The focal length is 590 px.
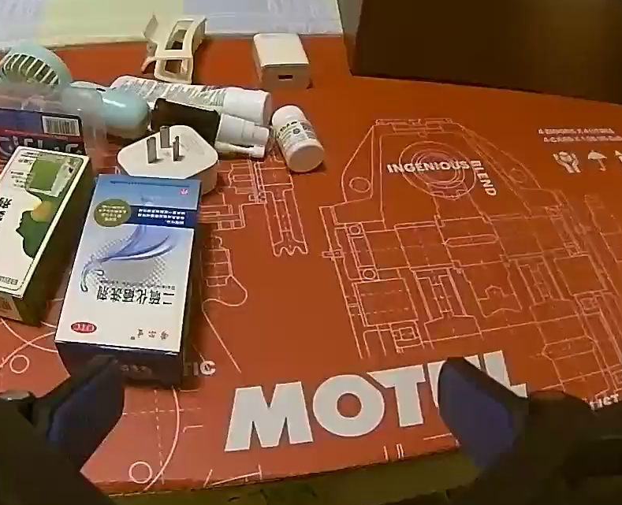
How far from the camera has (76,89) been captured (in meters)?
0.37

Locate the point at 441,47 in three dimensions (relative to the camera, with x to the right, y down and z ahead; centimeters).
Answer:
(11.5, -17.6, 48.1)

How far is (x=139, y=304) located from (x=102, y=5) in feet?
1.28

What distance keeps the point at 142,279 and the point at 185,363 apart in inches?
2.13

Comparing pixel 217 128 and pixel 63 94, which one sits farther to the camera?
pixel 217 128

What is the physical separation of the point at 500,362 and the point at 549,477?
0.28 m

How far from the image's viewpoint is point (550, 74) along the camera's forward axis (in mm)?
506

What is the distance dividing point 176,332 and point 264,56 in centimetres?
27.5

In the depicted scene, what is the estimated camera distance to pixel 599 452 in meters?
0.08

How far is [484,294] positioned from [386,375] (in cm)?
9.2

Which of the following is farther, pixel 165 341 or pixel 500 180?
pixel 500 180

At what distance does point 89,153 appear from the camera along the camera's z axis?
37.7cm

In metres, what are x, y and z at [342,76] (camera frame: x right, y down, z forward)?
(0.028, -0.154, 0.500)

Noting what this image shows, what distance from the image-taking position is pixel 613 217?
16.98 inches

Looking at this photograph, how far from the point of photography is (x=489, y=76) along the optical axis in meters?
0.51

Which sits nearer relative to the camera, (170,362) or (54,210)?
(170,362)

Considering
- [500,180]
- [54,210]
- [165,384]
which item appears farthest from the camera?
[500,180]

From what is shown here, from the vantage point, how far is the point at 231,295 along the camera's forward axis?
34.8 cm

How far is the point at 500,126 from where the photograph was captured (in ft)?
1.59

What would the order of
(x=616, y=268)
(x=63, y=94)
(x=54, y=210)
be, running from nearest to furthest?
(x=54, y=210), (x=63, y=94), (x=616, y=268)

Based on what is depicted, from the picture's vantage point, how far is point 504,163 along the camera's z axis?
45.2 centimetres

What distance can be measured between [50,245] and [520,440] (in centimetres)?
30.0

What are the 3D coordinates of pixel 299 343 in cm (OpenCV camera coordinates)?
(-0.6, 5.2, 33.3)
